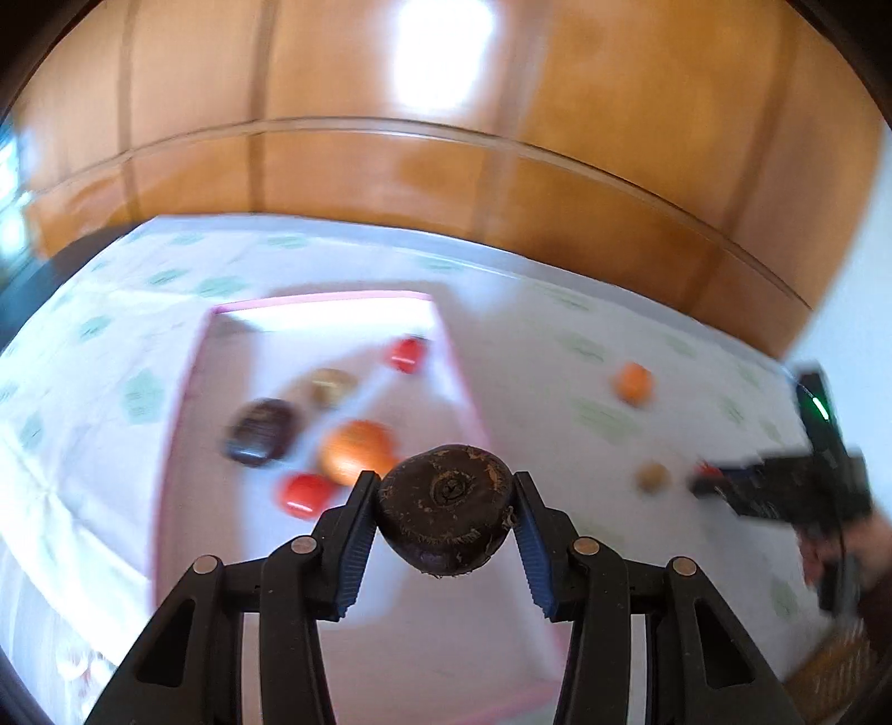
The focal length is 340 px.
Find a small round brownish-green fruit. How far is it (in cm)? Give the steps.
Pixel: (444, 515)
Endpoints: (375, 511), (511, 508)
Apparent size = sqrt((511 - 375)^2 + (511 - 508)^2) = 136 px
Actual size: about 4.2 cm
Depth = focal length * actual size / apparent size = 340 * 4.2 / 136 = 10.5 cm
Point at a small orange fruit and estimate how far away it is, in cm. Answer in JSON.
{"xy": [633, 386], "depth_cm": 28.8}
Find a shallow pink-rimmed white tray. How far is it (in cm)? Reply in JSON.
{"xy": [422, 648], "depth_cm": 13.7}
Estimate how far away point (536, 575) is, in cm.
7.7
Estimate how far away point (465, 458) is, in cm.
11.0
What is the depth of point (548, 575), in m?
0.069
